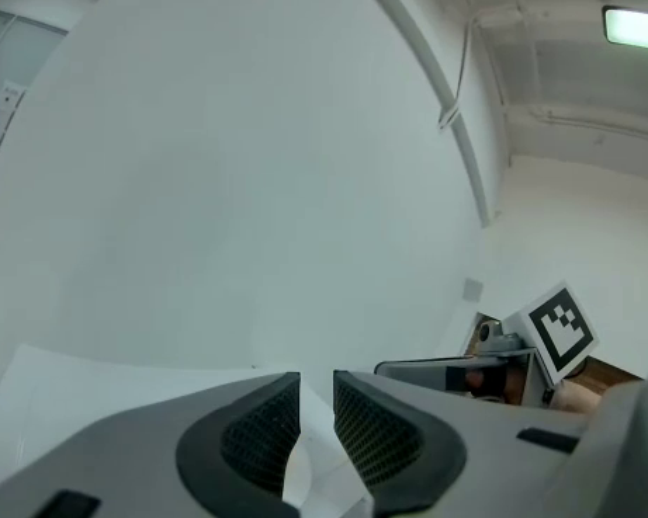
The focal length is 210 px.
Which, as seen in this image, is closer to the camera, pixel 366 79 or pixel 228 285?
pixel 228 285

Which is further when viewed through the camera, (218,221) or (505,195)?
(505,195)

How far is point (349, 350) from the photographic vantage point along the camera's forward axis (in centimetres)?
75.7

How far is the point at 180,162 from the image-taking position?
31.0cm

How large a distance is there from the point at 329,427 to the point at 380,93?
83.7 cm

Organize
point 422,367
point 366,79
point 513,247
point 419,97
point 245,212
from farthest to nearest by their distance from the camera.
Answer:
point 513,247 > point 419,97 > point 366,79 > point 245,212 > point 422,367

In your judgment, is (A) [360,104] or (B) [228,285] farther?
(A) [360,104]

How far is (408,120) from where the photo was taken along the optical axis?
656mm

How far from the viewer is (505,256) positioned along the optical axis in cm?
153.6

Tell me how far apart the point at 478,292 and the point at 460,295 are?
155mm

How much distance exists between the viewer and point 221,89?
31.3 cm

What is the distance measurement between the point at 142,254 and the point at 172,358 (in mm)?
229

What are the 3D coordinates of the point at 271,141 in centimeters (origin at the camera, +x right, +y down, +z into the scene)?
(-10.6, -24.6, 40.3)

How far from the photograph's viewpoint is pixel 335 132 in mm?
490

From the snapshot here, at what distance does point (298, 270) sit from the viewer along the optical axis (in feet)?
1.728

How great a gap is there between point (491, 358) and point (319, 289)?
475 mm

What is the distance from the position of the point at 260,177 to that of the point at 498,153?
1990 mm

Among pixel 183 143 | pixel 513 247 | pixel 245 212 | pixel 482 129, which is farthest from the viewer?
pixel 513 247

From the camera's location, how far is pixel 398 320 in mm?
954

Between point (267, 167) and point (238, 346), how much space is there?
1.348ft

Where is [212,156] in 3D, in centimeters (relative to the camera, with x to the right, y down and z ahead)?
(-20.2, -19.0, 34.3)

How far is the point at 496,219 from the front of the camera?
165.4 centimetres

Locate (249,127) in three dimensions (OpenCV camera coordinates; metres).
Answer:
(-0.144, -0.260, 0.367)
